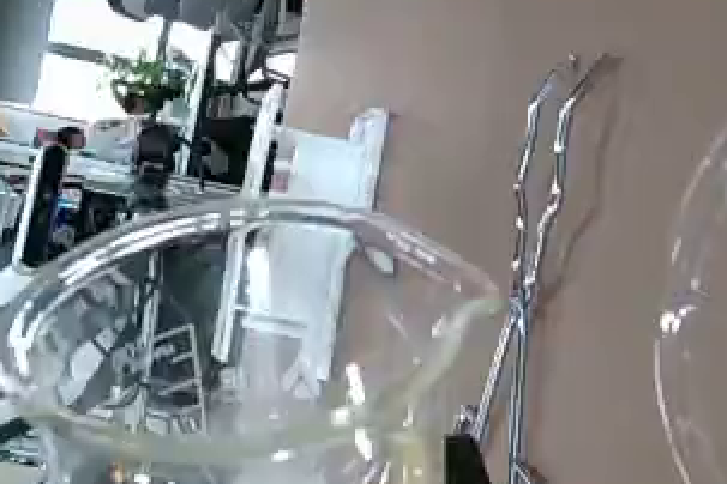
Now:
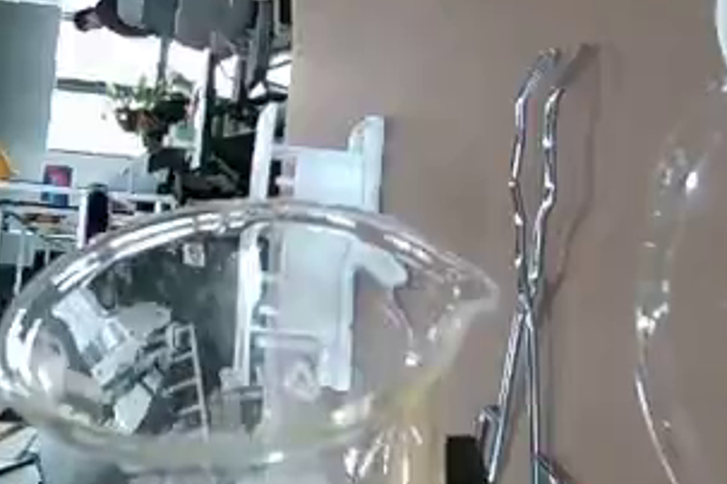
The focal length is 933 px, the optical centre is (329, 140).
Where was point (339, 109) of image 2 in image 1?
[342, 98]
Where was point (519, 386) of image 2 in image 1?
[504, 387]
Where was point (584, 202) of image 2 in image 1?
[590, 210]
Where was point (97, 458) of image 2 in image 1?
moved
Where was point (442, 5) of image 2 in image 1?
[461, 4]
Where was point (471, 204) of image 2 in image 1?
[471, 204]
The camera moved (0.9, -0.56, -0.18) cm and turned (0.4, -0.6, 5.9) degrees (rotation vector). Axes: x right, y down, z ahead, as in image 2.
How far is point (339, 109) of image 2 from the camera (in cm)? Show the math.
Same point in image 1: (342, 98)
Lens distortion: small
Corrected for the turn = (342, 98) rotated by (-0.4, 0.6, -5.9) degrees = (348, 103)
Disparity in x = 348 - 339 = 9 px, too small to triangulate
Depth by eye ≈ 93.3 cm
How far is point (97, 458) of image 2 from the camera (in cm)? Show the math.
Same point in image 1: it moved, so can't triangulate
Depth by eye ≈ 10.8 cm
